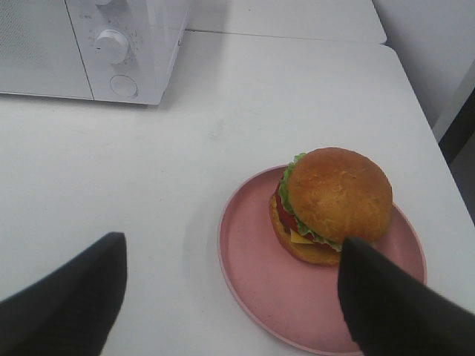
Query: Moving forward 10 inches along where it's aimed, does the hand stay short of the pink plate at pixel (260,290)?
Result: No
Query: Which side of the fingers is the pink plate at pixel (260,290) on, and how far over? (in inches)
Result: 1.0 right
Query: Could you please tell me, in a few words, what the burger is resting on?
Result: On a pink plate
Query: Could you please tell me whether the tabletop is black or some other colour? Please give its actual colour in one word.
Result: White
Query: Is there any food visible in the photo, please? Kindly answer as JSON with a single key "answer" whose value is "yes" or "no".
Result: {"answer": "yes"}
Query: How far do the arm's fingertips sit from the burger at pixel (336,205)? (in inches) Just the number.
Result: 8.5
